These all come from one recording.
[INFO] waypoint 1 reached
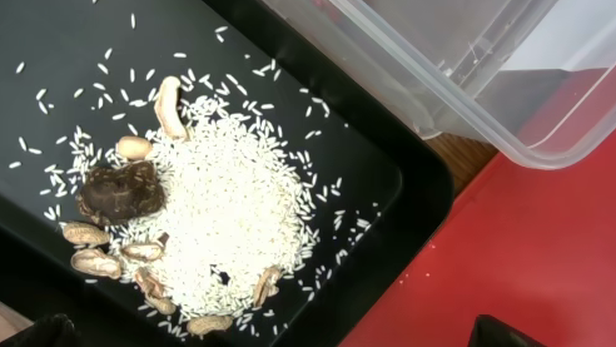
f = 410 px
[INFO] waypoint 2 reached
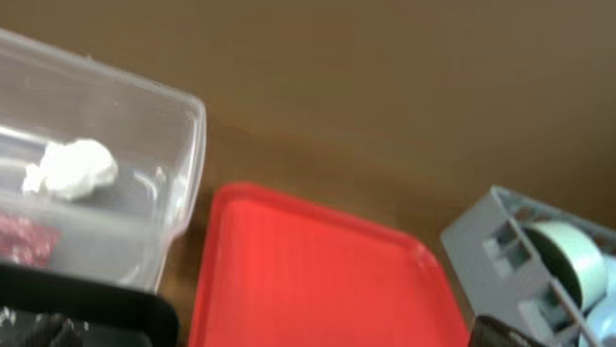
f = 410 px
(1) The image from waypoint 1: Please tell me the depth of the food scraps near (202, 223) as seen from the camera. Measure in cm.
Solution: 22.4 cm
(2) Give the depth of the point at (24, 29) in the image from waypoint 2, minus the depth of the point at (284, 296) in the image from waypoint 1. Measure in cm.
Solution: 27.5 cm
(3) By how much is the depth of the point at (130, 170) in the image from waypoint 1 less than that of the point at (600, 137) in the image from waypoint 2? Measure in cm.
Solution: 51.0 cm
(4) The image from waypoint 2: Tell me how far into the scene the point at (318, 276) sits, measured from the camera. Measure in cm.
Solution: 42.6 cm
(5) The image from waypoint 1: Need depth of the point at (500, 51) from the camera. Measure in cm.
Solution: 23.1 cm
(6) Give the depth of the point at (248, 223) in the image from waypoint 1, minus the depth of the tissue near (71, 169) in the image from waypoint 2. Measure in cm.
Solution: -11.2 cm
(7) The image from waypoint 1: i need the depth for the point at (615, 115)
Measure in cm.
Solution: 14.3 cm
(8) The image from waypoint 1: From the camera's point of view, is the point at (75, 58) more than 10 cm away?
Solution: Yes
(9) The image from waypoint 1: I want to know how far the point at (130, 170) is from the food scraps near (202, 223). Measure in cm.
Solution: 4.8 cm
